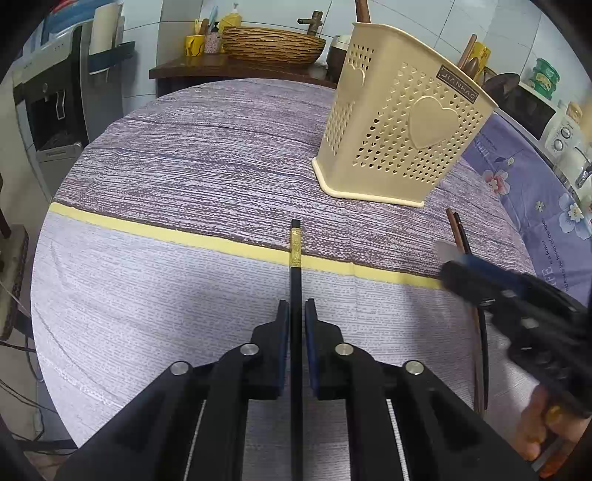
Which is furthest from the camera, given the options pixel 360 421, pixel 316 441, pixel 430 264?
pixel 430 264

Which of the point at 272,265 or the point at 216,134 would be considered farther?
the point at 216,134

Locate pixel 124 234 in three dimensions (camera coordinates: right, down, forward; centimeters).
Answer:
(-12.5, -1.0, 12.9)

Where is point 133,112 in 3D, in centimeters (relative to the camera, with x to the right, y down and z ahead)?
(-24.8, -20.6, 23.1)

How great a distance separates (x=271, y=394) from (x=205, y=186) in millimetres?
162

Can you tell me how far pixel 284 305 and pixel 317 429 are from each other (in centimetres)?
7.3

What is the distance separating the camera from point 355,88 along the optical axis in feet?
0.438

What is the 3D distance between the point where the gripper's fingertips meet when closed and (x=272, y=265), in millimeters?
33

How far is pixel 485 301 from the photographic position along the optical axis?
0.285 feet

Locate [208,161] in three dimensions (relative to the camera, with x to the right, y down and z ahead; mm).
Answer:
(-84, -82, 193)

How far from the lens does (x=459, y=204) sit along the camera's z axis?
0.907 ft

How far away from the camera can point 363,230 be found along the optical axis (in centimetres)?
18.7

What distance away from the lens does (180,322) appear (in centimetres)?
11.0

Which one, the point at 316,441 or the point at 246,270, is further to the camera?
the point at 246,270

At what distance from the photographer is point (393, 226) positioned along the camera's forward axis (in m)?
0.200

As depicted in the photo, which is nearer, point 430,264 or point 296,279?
point 296,279

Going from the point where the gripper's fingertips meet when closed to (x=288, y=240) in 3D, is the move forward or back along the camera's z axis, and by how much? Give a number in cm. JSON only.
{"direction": "forward", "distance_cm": 3.1}

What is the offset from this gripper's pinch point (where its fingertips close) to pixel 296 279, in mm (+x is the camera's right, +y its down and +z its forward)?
(0, -15, 11)

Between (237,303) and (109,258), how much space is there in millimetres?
97

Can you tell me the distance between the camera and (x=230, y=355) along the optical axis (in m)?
0.074

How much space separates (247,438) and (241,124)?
0.992 ft

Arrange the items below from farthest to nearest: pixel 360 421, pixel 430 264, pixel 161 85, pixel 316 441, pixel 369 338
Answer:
pixel 161 85
pixel 430 264
pixel 369 338
pixel 316 441
pixel 360 421

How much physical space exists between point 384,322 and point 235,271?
104 mm

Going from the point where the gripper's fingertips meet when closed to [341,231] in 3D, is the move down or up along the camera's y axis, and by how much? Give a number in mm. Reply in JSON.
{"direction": "up", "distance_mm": 48}

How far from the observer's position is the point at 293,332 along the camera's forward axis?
120mm

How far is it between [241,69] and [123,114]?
537 millimetres

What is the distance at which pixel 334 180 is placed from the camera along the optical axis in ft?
0.635
